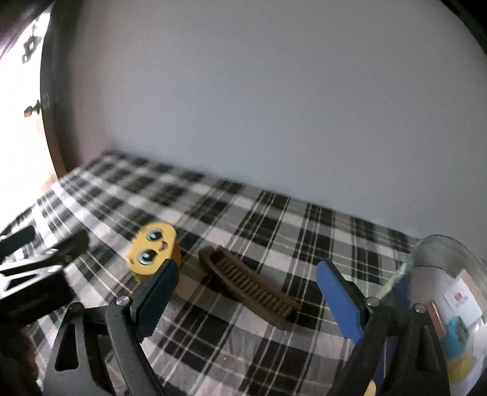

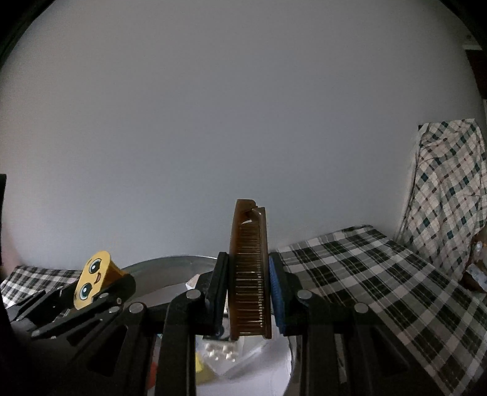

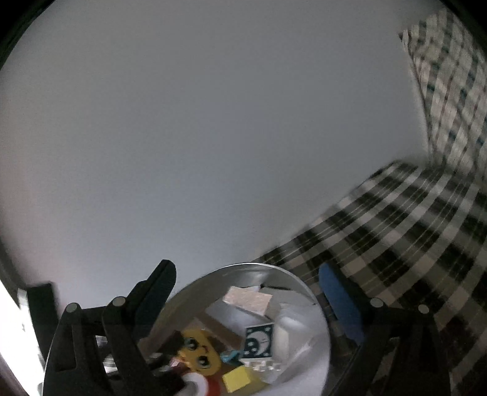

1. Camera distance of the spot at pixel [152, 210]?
I'd say 30.8 cm.
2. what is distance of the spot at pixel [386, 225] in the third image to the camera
That's 22.5 cm.
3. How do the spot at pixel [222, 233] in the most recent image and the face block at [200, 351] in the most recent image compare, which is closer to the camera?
The nearer one is the face block at [200, 351] in the most recent image.
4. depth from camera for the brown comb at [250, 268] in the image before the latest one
Estimated at 10.8 cm.
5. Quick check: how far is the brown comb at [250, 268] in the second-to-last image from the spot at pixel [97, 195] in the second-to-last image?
They're about 34.3 cm apart.
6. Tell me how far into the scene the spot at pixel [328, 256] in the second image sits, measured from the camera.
33.1 cm, roughly.
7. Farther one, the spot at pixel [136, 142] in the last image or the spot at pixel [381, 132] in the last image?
The spot at pixel [381, 132] in the last image is deeper.
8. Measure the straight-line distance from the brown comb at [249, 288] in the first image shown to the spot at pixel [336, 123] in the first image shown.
roughly 20.5 cm
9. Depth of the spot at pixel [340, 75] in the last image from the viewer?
It's 26.7 cm away.
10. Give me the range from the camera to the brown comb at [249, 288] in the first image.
Maybe 13.4 cm.
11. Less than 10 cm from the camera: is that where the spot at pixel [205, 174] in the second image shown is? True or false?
False
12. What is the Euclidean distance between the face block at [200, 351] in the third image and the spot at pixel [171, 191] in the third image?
I get 24.3 cm.
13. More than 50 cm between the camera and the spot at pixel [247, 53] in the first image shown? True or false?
False
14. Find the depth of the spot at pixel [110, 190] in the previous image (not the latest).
That's 29.3 cm.
